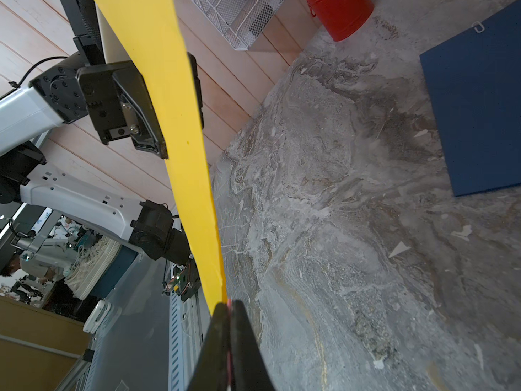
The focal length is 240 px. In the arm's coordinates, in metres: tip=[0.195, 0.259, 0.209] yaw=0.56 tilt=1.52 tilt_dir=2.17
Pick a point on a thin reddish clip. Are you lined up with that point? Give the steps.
Thin reddish clip: at (229, 353)
Spot straight below the gripper: below the image
Gap right in the image ≈ 0.010 m
Gap up in the image ≈ -0.020 m (as if seen from straight overhead; perspective puts the point's pixel above the landing spot)
Image right, in the arm's axes = (cos(yaw), sin(yaw)) = (cos(0.56), sin(0.56)) = (0.847, 0.531)
Image up, in the arm's axes = (-sin(yaw), cos(yaw)) = (-0.531, 0.847)
Move = gap right × image right + gap up × image up = 0.010 × (0.847, 0.531) + (-0.020) × (-0.531, 0.847) = (0.019, -0.012) m
Target = tip + move = (0.195, 0.259) + (0.019, -0.012) = (0.214, 0.247) m
Length of the move = √(0.019² + (-0.012)²) = 0.022 m
Lined up (within 0.02 m)? 0.022 ≥ 0.02, so no
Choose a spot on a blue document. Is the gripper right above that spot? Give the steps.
Blue document: at (509, 98)
Spot straight below the gripper: below the image
Gap right in the image ≈ 0.222 m
Gap up in the image ≈ 0.187 m
Image right, in the arm's axes = (cos(yaw), sin(yaw)) = (cos(0.56), sin(0.56)) = (0.847, 0.531)
Image up, in the arm's axes = (-sin(yaw), cos(yaw)) = (-0.531, 0.847)
Move = gap right × image right + gap up × image up = 0.222 × (0.847, 0.531) + 0.187 × (-0.531, 0.847) = (0.089, 0.276) m
Target = tip + move = (0.195, 0.259) + (0.089, 0.276) = (0.284, 0.535) m
Length of the move = √(0.089² + 0.276²) = 0.290 m
Lined up (within 0.02 m)? 0.290 ≥ 0.02, so no
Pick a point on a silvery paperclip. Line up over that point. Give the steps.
Silvery paperclip: at (478, 26)
Spot straight below the gripper: below the image
Gap right in the image ≈ 0.281 m
Gap up in the image ≈ 0.282 m
Image right, in the arm's axes = (cos(yaw), sin(yaw)) = (cos(0.56), sin(0.56)) = (0.847, 0.531)
Image up, in the arm's axes = (-sin(yaw), cos(yaw)) = (-0.531, 0.847)
Move = gap right × image right + gap up × image up = 0.281 × (0.847, 0.531) + 0.282 × (-0.531, 0.847) = (0.088, 0.388) m
Target = tip + move = (0.195, 0.259) + (0.088, 0.388) = (0.283, 0.647) m
Length of the move = √(0.088² + 0.388²) = 0.398 m
Lined up to begin with (within 0.02 m)? 0.398 ≥ 0.02, so no
